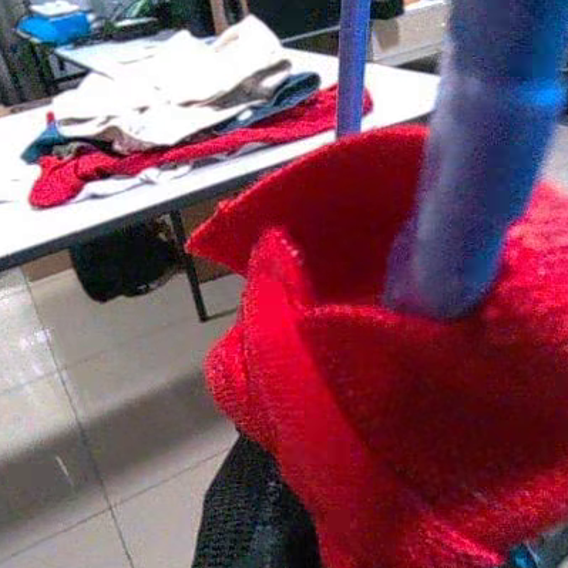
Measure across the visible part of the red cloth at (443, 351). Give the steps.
Real size ≈ 4.3 cm
Edge pixels: (313, 153), (555, 522)
Size in pixels = sqrt((555 - 313)^2 + (522 - 153)^2) = 441 px
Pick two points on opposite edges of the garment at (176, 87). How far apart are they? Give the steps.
Real size ≈ 32.7 cm
Edge pixels: (72, 137), (277, 41)
Size in pixels = sqrt((277 - 72)^2 + (137 - 41)^2) = 226 px
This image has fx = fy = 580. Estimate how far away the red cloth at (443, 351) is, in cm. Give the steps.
Depth = focal length * real size / size in pixels = 580 * 4.3 / 441 = 5.7 cm
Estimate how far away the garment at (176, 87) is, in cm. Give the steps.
Depth = focal length * real size / size in pixels = 580 * 32.7 / 226 = 83.9 cm
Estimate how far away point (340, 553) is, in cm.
5.9
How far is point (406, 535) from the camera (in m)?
0.054
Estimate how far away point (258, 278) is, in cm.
6.2
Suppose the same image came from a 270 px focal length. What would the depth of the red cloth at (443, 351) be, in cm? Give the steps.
Depth = focal length * real size / size in pixels = 270 * 4.3 / 441 = 2.6 cm
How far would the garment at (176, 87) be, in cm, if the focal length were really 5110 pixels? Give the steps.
Depth = focal length * real size / size in pixels = 5110 * 32.7 / 226 = 739.4 cm
